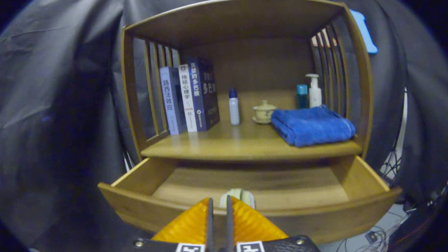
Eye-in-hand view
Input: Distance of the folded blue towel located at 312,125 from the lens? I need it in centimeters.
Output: That's 33.6 cm.
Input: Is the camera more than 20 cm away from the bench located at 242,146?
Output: Yes.
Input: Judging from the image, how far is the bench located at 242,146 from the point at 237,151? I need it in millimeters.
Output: Roughly 38 mm.
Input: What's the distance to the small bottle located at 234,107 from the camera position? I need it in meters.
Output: It's about 0.579 m away.
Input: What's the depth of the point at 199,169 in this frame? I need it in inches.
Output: That's 20.1 in.
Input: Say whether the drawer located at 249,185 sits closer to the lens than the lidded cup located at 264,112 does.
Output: Yes.
